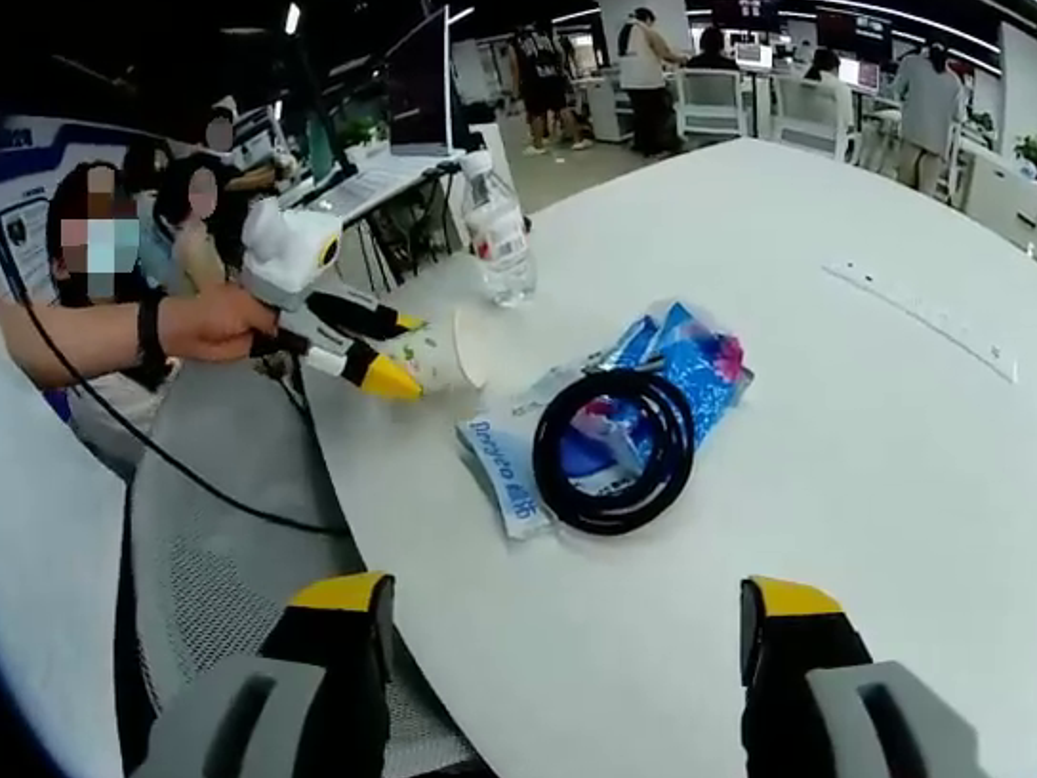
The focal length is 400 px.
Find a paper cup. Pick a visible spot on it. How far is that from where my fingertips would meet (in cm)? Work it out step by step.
Where the fingertips would meet: pixel (589, 554), depth ≈ 12.8 cm
Paper cup: pixel (443, 353), depth ≈ 30.3 cm
Ahead = object depth - fingertip depth = 30.3 - 12.8 = 17.5 cm
Right of the fingertips ≈ -9.9 cm
Down from the fingertips ≈ -8.3 cm
Distance = √(ahead² + right² + down²) = √(17.5² + (-9.9)² + (-8.3)²) = 21.8 cm
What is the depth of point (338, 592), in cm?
8.5
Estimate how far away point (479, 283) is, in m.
0.51
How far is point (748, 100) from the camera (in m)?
2.22
